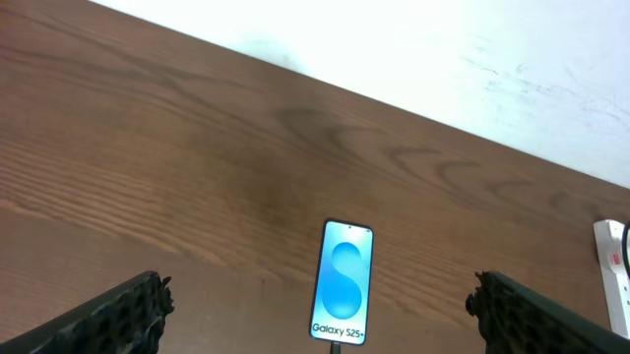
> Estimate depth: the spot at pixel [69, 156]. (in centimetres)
42.5
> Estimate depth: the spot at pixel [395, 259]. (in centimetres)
47.9
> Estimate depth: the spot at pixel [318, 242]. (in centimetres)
46.1
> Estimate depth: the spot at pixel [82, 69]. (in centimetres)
48.1
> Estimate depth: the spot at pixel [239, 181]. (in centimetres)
47.0
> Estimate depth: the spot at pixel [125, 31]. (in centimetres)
52.6
